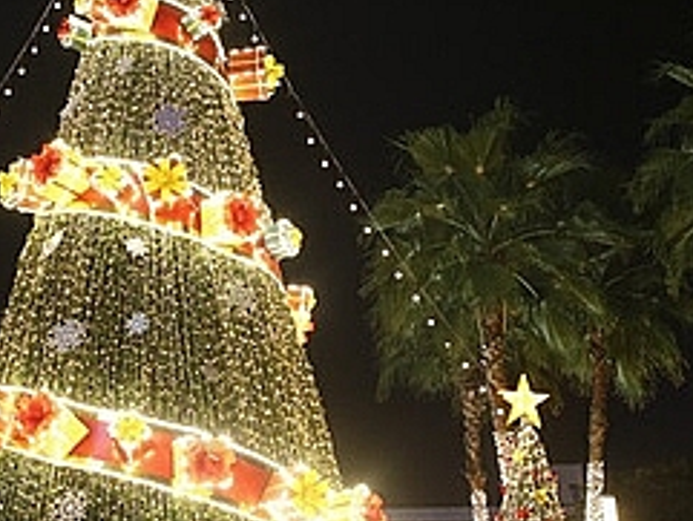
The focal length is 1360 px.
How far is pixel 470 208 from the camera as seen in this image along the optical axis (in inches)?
922

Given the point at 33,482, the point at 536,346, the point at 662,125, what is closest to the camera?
the point at 33,482

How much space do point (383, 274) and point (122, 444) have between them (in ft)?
46.3

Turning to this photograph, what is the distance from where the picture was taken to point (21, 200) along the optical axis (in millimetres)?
12053

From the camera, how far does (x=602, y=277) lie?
24887mm

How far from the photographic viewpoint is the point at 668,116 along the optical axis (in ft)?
69.0

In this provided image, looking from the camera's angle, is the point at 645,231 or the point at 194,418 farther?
the point at 645,231

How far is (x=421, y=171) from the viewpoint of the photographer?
966 inches

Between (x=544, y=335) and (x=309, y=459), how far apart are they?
41.0 feet

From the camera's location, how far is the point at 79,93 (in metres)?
12.5

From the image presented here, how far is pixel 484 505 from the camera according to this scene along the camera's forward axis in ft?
81.6

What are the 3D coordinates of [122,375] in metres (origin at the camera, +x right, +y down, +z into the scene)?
(-1.86, 0.96, 11.15)

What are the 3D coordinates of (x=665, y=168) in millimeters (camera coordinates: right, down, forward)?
(4558, -1324, 20415)

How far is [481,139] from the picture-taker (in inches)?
952

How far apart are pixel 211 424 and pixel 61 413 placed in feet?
4.04

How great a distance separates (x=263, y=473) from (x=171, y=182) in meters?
2.63

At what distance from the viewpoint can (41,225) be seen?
479 inches

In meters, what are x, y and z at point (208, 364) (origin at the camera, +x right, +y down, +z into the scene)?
(-1.16, 0.87, 11.36)

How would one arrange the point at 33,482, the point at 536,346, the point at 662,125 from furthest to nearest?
the point at 536,346, the point at 662,125, the point at 33,482

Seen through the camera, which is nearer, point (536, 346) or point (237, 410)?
point (237, 410)

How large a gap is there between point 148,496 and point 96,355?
1.28 metres

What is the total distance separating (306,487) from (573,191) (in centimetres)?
1506

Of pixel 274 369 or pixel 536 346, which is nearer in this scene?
pixel 274 369
